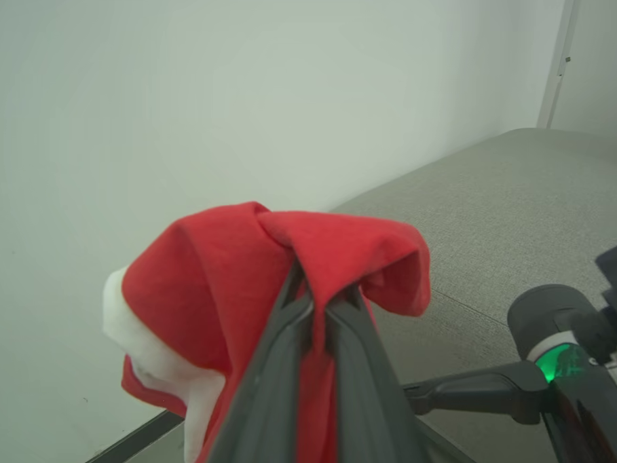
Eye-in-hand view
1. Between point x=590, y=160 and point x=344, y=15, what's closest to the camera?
point x=344, y=15
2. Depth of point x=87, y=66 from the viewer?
371 millimeters
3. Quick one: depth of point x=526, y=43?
1076 millimeters
